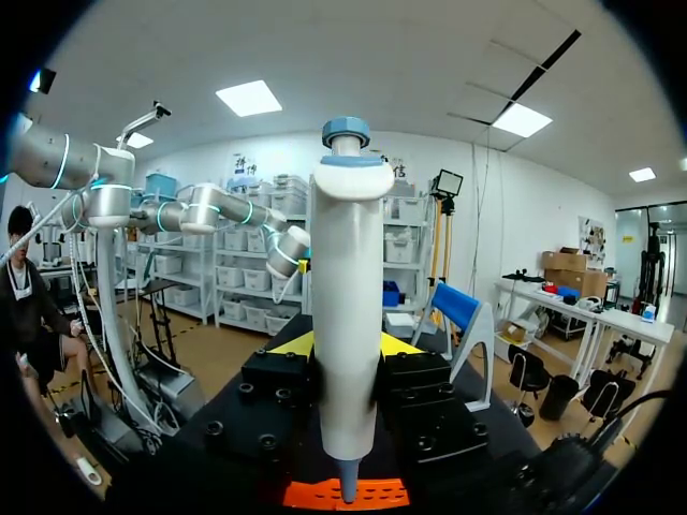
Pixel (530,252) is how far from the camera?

2.55 m

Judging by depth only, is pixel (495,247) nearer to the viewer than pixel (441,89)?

no

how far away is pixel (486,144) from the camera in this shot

2.49 m

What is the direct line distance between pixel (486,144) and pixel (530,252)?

1.70 m

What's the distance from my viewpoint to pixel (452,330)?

2.37 m

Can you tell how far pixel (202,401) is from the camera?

0.94 m

